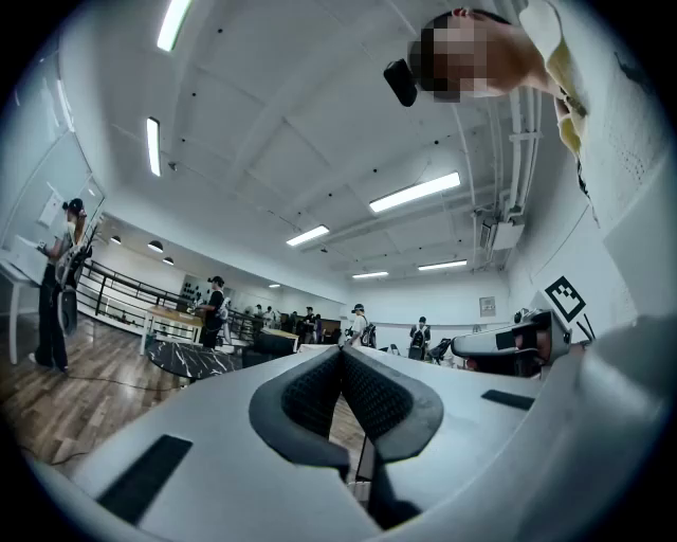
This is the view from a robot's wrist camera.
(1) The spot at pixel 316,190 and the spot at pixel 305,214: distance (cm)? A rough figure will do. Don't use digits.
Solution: Ninety-nine centimetres.
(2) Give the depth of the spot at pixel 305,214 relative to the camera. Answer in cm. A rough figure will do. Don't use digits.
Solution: Four hundred forty-three centimetres.
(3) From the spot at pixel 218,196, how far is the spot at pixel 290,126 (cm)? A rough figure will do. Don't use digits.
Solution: Three hundred three centimetres.
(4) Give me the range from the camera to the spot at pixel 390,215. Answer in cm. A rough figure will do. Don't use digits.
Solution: Three hundred eighty-two centimetres.
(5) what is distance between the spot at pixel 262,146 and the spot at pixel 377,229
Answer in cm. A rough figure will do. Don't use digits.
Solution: Three hundred thirty-six centimetres.
